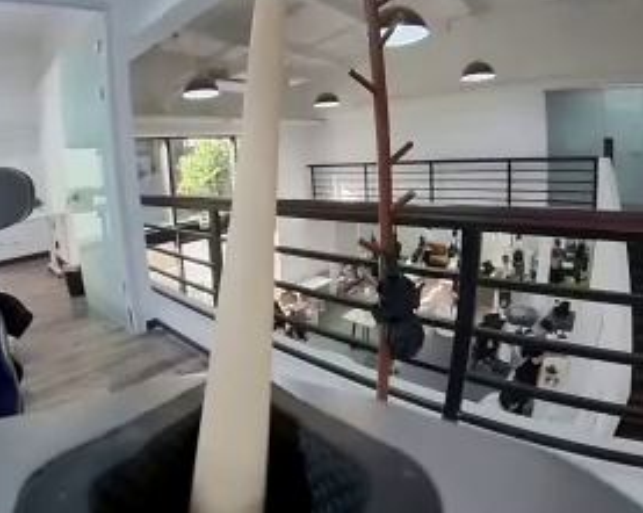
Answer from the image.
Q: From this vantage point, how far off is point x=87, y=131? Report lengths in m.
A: ~2.214 m.
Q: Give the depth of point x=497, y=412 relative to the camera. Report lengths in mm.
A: ~1422 mm.
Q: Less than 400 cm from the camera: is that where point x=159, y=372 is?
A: Yes.
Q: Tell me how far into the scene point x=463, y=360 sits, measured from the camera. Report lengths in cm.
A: ~126.7 cm.
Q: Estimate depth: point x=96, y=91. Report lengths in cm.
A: ~202.9 cm.
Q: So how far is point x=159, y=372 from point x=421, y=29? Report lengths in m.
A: ~3.241 m.
